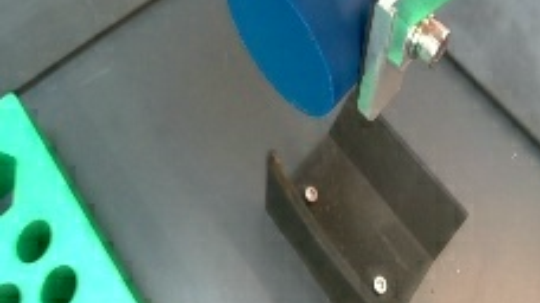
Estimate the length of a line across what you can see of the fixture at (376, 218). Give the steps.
True span ≈ 11.4 cm
Endpoints: (309, 269), (434, 176)
Apparent span = √((434 − 309)² + (269 − 176)²) = 156 px
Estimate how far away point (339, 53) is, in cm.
12.2
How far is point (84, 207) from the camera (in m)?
0.273
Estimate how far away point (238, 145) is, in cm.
33.5
